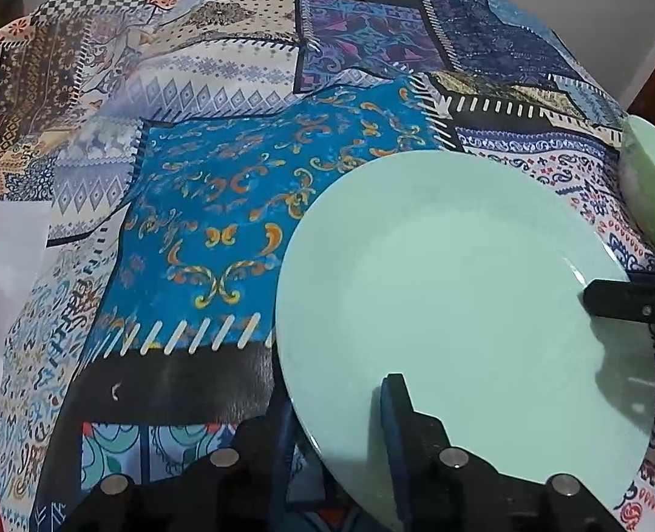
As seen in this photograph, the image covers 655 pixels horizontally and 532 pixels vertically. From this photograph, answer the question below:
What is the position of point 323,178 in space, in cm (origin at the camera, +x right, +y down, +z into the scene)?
(-0.2, -4.1, 17.1)

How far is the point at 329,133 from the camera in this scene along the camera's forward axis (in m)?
0.192

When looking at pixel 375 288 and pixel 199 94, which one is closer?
pixel 375 288

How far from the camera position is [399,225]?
154 millimetres

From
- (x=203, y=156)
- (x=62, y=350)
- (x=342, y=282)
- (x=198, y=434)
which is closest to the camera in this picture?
(x=198, y=434)

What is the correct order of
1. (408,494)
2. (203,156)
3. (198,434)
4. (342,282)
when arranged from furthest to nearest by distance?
(203,156), (342,282), (198,434), (408,494)

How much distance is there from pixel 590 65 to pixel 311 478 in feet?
7.390

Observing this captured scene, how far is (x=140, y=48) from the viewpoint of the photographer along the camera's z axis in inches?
17.54

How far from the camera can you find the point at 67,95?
1.493 ft

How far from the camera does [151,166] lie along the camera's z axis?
25.9 centimetres

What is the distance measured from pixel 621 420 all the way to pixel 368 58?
390 millimetres

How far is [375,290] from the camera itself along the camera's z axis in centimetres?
14.0

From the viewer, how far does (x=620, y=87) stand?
1530mm

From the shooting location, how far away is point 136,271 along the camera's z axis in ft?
0.548

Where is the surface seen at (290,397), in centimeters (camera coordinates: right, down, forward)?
(-1.1, 3.9, 10.6)

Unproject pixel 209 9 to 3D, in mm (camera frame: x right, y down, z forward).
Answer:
(-165, -356, 406)

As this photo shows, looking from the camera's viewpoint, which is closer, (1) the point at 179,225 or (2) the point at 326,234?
(2) the point at 326,234

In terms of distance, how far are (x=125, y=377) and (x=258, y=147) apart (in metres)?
0.132

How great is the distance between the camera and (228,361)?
124mm

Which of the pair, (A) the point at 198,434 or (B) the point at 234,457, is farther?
(A) the point at 198,434

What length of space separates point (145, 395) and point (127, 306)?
47mm

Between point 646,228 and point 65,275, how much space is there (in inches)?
15.96

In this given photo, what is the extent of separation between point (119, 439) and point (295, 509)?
6.9 centimetres
